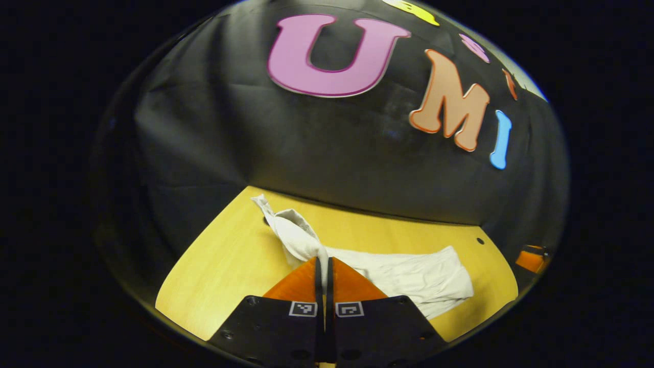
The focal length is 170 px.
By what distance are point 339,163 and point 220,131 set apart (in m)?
0.322

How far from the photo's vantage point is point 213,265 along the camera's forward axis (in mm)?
212

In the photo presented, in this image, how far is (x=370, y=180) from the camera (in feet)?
1.304

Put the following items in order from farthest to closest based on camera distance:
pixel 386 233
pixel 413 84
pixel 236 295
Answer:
pixel 386 233, pixel 413 84, pixel 236 295

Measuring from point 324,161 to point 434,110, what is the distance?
0.294 m

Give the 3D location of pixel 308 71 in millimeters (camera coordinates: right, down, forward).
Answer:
(-40, -267, 252)

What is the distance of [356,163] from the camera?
0.375m

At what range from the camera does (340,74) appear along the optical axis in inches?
9.95

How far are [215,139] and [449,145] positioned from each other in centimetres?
59.3

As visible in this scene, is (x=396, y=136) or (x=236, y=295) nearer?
(x=236, y=295)

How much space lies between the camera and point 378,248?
0.354 metres

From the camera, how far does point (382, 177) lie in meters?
0.388

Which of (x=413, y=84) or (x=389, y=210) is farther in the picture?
(x=389, y=210)

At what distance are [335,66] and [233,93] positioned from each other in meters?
0.243

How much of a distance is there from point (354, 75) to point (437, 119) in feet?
0.689

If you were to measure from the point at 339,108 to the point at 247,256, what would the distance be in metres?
0.380

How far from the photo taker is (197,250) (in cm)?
22.4

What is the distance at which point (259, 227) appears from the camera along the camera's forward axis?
33.7 centimetres

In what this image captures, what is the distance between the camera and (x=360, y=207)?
0.456 m

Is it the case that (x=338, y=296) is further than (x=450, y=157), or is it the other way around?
(x=450, y=157)

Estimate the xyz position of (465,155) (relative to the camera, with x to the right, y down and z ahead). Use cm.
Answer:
(35.9, -9.5, 30.7)

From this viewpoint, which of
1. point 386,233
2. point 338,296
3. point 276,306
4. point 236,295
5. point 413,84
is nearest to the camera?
point 276,306

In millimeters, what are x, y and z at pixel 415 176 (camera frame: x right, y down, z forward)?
(225, -31, 375)
